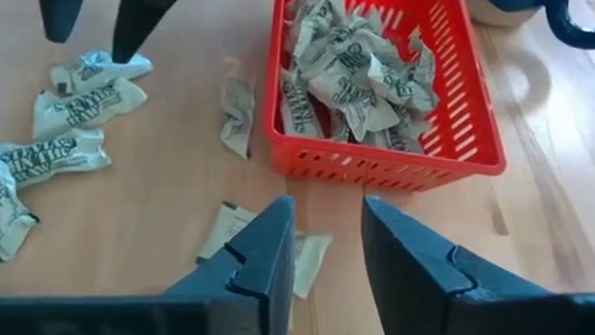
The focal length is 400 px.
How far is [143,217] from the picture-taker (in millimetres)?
191

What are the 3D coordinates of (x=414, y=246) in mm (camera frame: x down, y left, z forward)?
(15, -22, 77)

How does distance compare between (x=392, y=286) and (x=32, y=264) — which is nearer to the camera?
(x=392, y=286)

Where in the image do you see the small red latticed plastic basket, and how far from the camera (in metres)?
[381,76], 0.223 metres

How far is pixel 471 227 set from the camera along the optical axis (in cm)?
22.9

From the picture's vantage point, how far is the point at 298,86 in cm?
22.7

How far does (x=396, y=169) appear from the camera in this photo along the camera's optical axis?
185 millimetres

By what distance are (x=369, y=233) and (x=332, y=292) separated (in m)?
0.10

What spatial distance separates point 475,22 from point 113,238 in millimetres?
305

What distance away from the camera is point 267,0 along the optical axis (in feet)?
0.91

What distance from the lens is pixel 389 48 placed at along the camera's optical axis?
0.843ft

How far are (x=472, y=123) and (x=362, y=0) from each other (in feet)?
0.39

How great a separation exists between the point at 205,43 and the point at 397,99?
12.2cm

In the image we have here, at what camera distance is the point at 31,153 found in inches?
7.14

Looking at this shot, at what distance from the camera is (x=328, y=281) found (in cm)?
19.7

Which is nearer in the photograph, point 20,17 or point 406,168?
point 406,168

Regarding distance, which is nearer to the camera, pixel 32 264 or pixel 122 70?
pixel 32 264

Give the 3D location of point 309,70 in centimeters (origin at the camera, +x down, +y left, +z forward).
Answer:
(-5.6, -0.7, 23.1)
